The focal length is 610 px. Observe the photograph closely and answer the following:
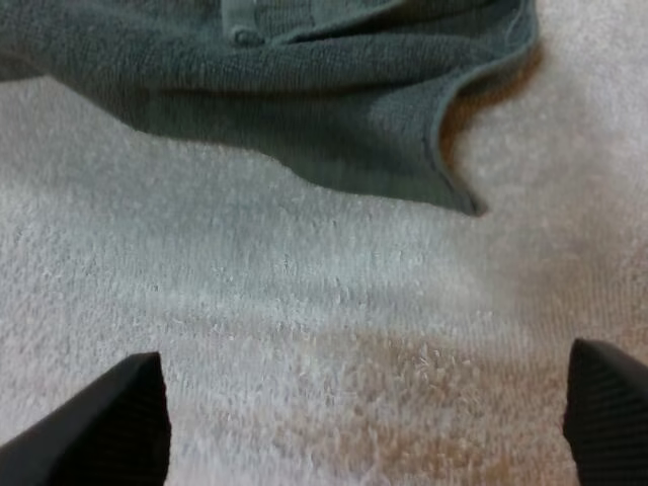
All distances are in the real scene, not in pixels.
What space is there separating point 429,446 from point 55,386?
17.1cm

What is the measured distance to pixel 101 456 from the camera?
0.08m

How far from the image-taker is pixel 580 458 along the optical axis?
0.10 meters

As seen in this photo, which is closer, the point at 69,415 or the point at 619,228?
the point at 69,415

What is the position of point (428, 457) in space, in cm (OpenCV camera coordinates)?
(3.9, 8.1, 24.6)

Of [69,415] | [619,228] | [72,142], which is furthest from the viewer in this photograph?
[72,142]

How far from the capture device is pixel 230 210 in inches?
11.41

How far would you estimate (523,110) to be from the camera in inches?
10.82

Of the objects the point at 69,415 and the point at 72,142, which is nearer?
the point at 69,415

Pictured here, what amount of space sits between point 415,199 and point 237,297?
9.1 cm

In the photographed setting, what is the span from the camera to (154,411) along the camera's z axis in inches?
3.94

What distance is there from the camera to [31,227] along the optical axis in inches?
12.14

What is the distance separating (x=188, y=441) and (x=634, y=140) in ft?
0.75

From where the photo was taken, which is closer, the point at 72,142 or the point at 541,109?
the point at 541,109

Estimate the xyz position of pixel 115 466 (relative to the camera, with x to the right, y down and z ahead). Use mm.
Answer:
(-30, 30, 86)

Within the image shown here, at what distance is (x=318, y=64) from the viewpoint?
0.27 metres

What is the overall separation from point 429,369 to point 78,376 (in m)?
0.16

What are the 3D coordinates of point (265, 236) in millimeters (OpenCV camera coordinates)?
(-30, -7, 283)

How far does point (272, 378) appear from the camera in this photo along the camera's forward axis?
0.874 ft

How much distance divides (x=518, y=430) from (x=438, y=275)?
6.9 cm

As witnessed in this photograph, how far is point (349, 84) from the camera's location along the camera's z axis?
269mm

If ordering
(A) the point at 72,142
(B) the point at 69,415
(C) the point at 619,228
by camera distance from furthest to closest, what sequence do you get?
(A) the point at 72,142
(C) the point at 619,228
(B) the point at 69,415

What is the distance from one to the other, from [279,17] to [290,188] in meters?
0.08
